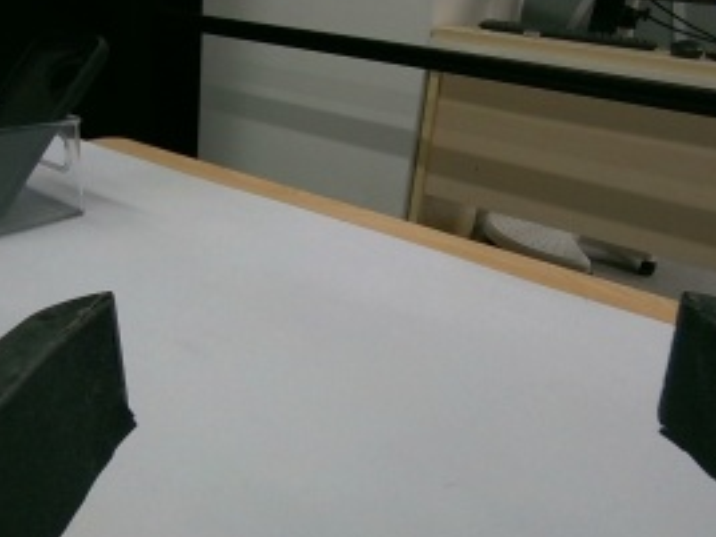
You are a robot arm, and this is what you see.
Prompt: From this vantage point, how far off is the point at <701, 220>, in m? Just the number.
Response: 1.30

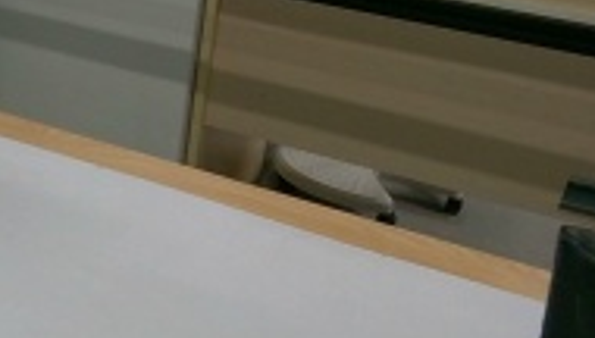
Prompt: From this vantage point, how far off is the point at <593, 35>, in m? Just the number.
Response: 1.03

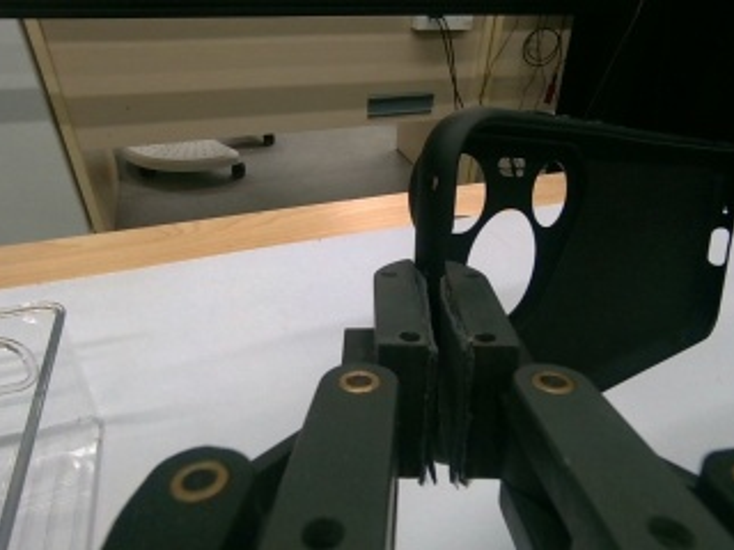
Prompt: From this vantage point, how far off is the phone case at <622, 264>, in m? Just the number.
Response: 0.16

